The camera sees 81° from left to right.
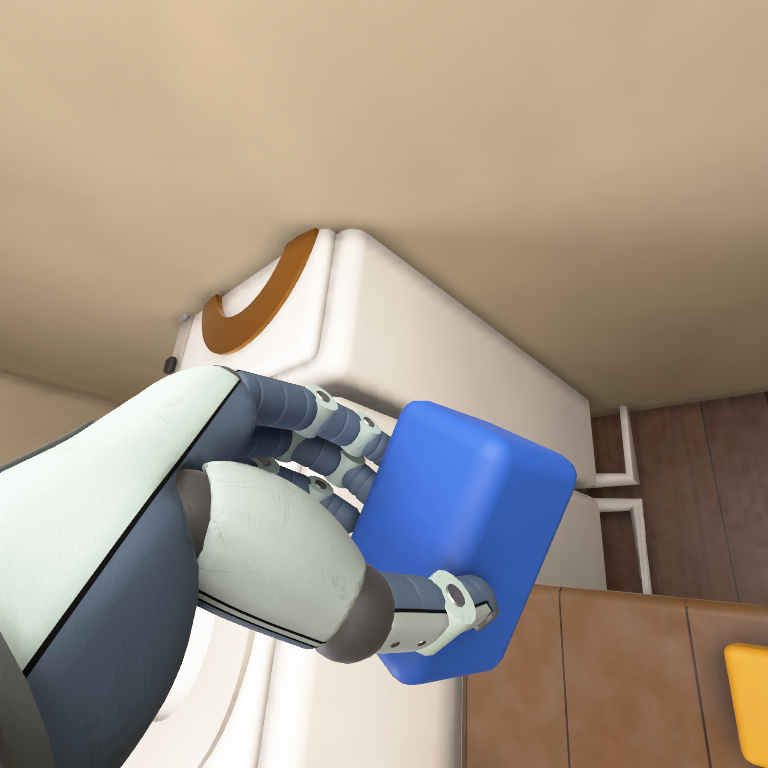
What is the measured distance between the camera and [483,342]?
90.8cm

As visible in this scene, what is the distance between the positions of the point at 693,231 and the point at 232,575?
2.582 ft

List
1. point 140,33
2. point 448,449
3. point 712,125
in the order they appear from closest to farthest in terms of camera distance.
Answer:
point 448,449, point 140,33, point 712,125

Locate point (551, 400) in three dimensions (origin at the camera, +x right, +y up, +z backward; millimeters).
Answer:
(410, -40, -1096)

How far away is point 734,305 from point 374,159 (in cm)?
70.1

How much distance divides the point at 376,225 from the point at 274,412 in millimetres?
613

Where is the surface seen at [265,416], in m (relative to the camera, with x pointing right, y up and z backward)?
(-0.034, -0.009, -0.129)

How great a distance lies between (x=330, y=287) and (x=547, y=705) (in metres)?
0.620

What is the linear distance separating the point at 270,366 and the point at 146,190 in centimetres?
31.4

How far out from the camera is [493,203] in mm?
629

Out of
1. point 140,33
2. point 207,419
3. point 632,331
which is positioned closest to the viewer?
point 207,419

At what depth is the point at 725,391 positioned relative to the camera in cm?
115.7

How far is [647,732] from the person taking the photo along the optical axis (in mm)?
473

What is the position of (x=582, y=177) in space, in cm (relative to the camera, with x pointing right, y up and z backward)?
(25.6, 26.6, -57.7)

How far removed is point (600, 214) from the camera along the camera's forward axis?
63.2 cm

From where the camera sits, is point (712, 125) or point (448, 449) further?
point (712, 125)

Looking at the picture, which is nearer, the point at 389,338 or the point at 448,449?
the point at 448,449

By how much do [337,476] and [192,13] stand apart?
50.7 cm

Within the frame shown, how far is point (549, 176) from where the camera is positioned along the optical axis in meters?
0.579

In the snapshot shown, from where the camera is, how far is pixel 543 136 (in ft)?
1.730

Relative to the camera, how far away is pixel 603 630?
530 mm

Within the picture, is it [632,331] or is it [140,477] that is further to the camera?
[632,331]

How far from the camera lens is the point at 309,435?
0.150 meters
